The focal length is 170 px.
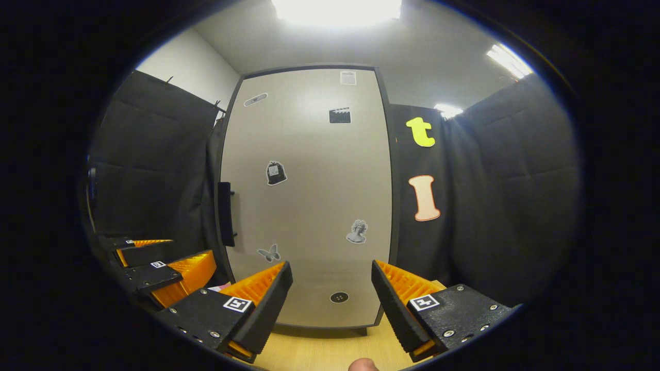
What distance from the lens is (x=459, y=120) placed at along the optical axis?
0.716 meters

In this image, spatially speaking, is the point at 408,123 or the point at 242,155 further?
the point at 408,123

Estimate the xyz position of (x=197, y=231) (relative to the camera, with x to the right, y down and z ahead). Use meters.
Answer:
(-0.851, 0.306, 0.765)

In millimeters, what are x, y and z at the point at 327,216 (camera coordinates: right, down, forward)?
(-5, 58, 307)

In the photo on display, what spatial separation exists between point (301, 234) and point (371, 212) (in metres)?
0.143

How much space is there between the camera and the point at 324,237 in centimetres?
30.5

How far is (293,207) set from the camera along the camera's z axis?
0.309 metres

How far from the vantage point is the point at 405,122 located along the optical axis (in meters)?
1.010

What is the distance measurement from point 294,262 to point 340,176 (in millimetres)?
219

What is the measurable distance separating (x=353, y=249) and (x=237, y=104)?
1.588ft

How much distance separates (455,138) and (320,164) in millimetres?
970

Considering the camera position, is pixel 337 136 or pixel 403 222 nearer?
pixel 337 136

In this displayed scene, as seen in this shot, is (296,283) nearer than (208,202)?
Yes

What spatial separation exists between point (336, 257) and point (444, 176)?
2.911 feet

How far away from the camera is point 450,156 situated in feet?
2.611

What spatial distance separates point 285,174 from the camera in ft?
1.025

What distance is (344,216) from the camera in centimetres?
30.5

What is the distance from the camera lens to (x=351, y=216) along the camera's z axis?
12.00 inches

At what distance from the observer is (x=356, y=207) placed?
305 millimetres

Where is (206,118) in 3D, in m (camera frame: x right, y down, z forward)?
(-1.054, -0.684, 0.971)

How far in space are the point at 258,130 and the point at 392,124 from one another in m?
0.290

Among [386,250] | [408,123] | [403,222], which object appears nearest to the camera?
[386,250]

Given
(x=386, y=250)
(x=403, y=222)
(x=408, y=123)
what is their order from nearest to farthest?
(x=386, y=250), (x=403, y=222), (x=408, y=123)
